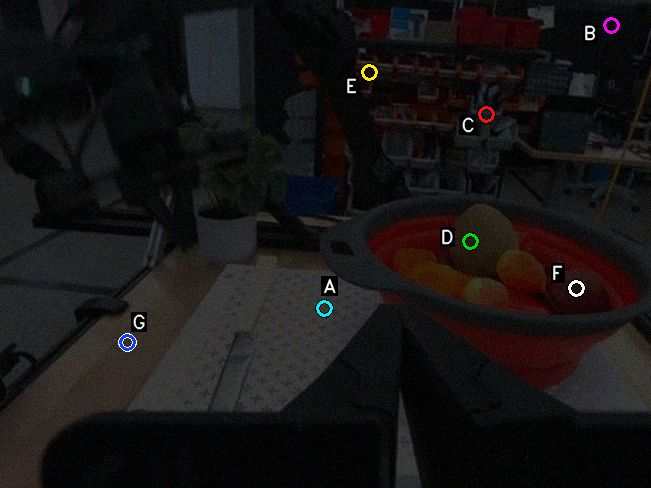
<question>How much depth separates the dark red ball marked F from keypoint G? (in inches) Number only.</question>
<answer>10.4</answer>
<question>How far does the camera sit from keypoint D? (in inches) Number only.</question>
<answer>12.3</answer>
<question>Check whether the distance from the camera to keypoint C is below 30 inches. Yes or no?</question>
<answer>No</answer>
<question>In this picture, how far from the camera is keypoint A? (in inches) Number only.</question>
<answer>14.6</answer>
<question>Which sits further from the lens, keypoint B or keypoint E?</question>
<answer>keypoint B</answer>
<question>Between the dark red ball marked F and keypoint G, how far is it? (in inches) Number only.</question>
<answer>19.2</answer>
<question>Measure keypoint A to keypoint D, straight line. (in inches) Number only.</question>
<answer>5.3</answer>
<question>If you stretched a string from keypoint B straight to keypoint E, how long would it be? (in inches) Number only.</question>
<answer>134.6</answer>
